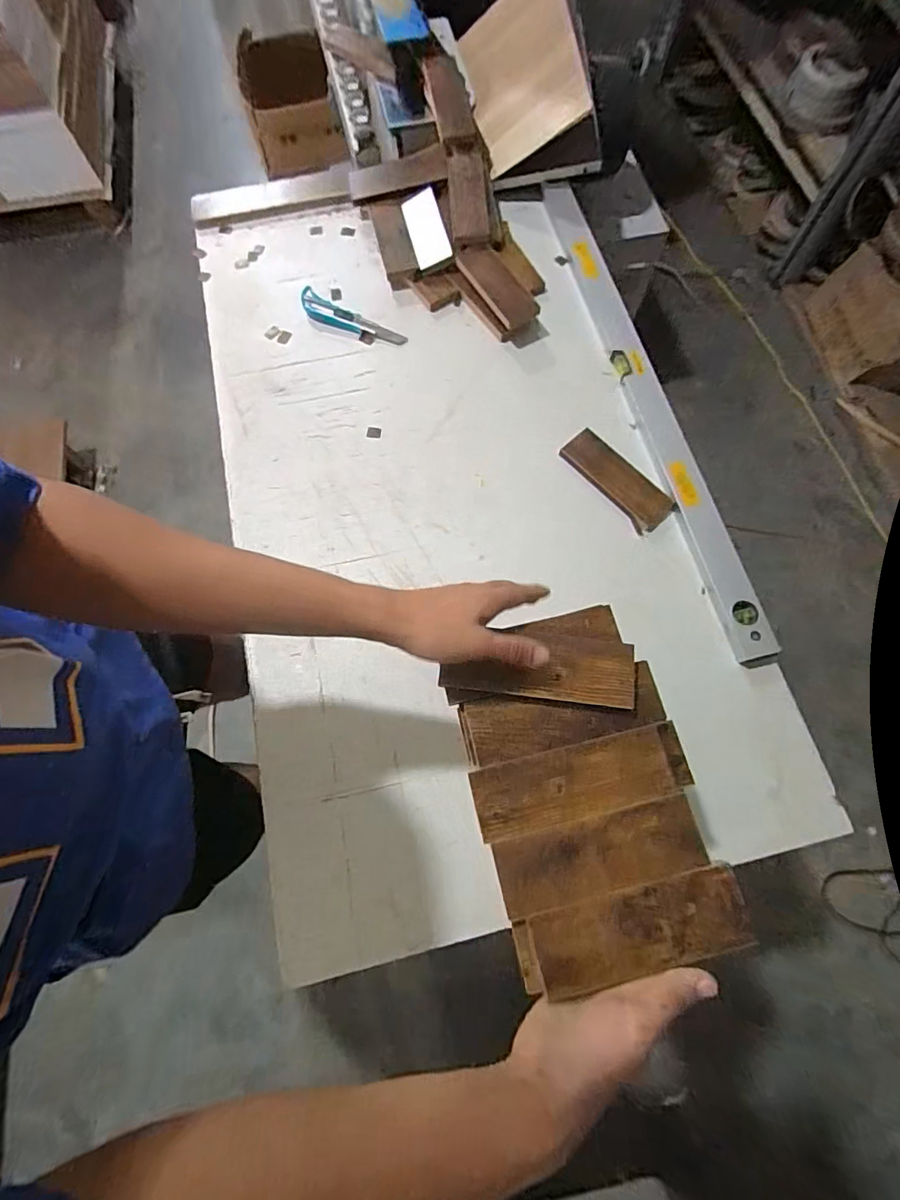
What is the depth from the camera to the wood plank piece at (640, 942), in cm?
39.5
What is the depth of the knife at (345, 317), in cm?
83.6
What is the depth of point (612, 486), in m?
0.733
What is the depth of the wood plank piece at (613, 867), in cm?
41.3
